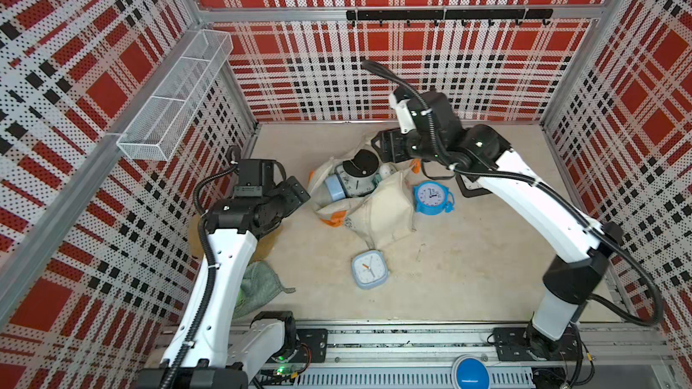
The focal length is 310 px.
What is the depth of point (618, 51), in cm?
89.2
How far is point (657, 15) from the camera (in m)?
0.762
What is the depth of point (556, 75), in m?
1.109
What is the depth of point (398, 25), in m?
0.964
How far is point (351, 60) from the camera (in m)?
1.070
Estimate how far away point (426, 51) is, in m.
1.044
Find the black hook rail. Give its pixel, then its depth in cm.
(463, 15), 88.6 cm
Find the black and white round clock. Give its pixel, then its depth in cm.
(362, 166), 92.3 cm
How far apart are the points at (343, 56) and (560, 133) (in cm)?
86.3
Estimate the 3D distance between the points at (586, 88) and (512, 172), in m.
0.792
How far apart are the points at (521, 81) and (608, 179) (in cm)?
43.3
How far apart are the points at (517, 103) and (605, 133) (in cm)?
33.4
